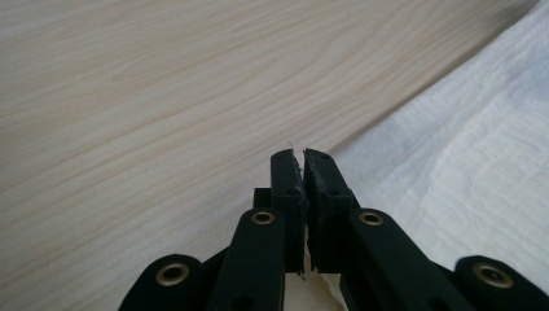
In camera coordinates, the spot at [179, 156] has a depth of sixteen centimetres.
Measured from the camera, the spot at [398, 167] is seventeen centimetres away.
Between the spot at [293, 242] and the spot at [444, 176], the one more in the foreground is the spot at [293, 242].
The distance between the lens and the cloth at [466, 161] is seventeen centimetres.
